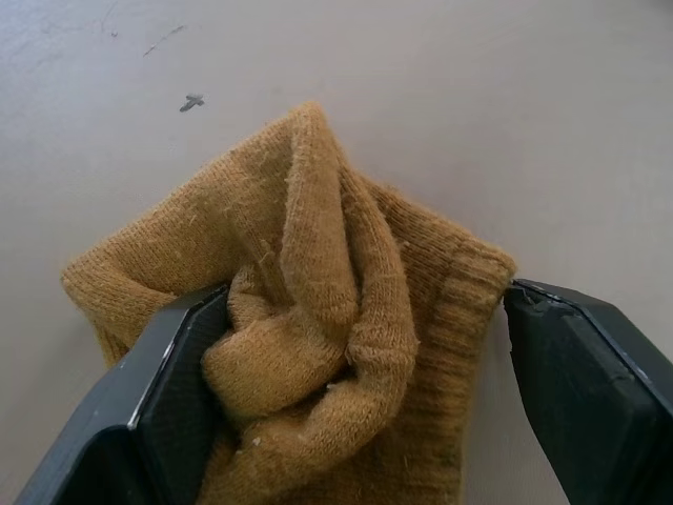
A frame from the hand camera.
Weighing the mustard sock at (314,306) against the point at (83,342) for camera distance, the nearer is the mustard sock at (314,306).
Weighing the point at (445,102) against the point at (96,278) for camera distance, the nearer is the point at (96,278).
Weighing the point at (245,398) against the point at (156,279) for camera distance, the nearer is the point at (245,398).
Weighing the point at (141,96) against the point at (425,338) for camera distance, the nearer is the point at (425,338).
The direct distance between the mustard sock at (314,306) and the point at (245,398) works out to 0.8 inches.
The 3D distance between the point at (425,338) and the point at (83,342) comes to 3.5 inches.
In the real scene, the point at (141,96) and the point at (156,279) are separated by 3.4 inches, point to point.
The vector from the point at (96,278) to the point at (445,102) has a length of 4.6 inches.
